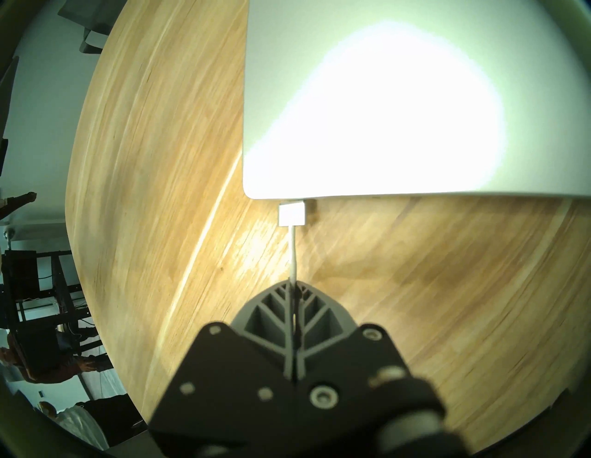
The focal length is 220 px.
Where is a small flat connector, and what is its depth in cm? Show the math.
Position in the image: (290, 213)
Edge pixels: (278, 214), (305, 213)
Span in pixels = sqrt((305 - 278)**2 + (214 - 213)**2) = 27 px
Real span ~ 1.5 cm
Distance = focal length * real span / span in pixels = 220 * 1.5 / 27 = 12.2 cm
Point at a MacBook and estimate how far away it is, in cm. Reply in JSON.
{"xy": [399, 95], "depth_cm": 8.8}
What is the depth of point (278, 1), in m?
0.114
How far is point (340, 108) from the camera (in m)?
0.101
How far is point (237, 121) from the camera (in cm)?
15.4
